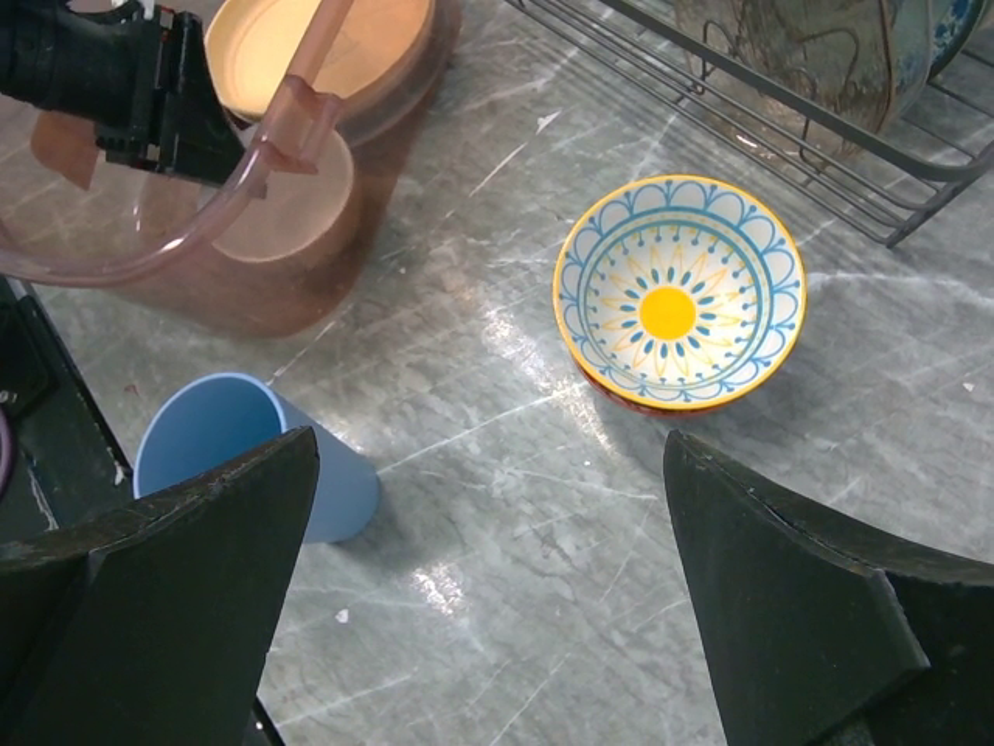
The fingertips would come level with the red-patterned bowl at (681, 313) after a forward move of seventeen centimetres.
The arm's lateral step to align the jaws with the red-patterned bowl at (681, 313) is ten centimetres to the right.
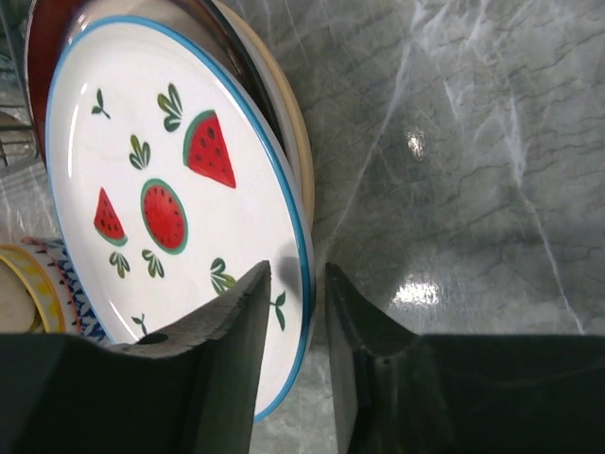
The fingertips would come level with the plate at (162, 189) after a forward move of six centimetres.
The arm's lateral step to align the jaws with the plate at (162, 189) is seven centimetres to the left.
